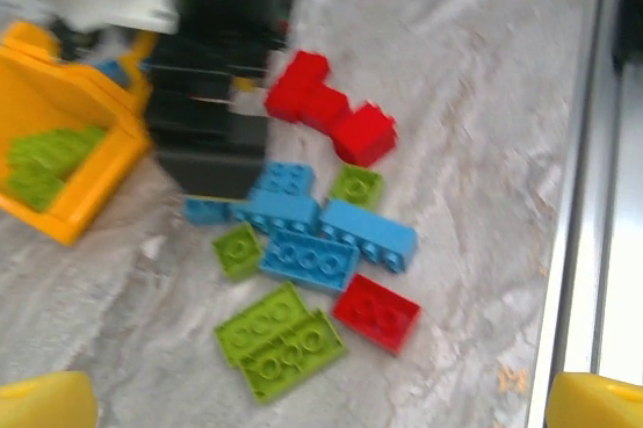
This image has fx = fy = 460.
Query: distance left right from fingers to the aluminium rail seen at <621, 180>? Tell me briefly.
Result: Something like 208 millimetres to the right.
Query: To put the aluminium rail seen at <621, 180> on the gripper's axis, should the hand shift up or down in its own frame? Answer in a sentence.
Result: Move down.
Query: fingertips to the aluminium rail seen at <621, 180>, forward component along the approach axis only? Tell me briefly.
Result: 227 millimetres along the approach axis.
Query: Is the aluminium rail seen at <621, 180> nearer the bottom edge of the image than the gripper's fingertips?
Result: No.
